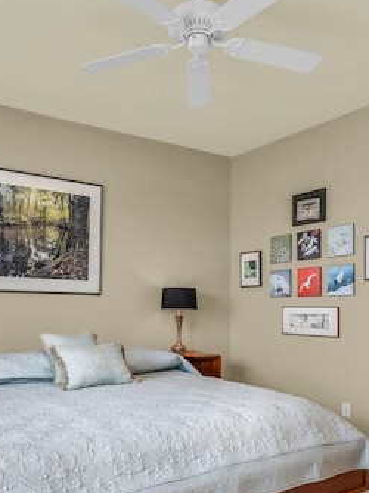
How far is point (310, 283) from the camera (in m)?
4.328
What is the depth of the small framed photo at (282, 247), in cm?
459.8
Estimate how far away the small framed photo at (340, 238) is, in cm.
407.4
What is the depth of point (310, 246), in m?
4.336
